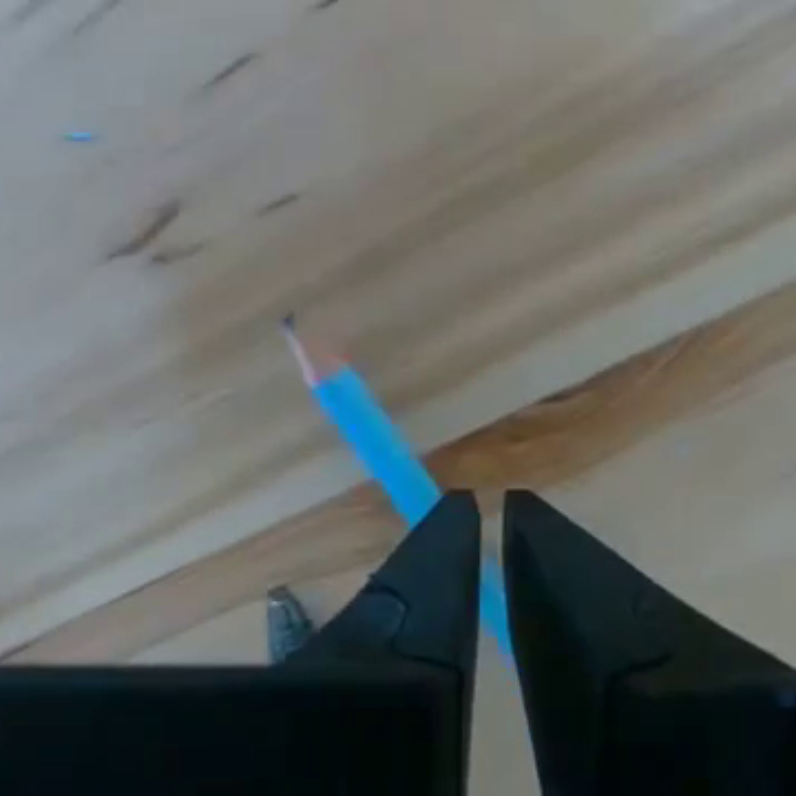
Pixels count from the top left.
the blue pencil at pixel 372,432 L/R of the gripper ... Left.
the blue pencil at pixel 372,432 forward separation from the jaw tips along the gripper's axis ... 1 cm.
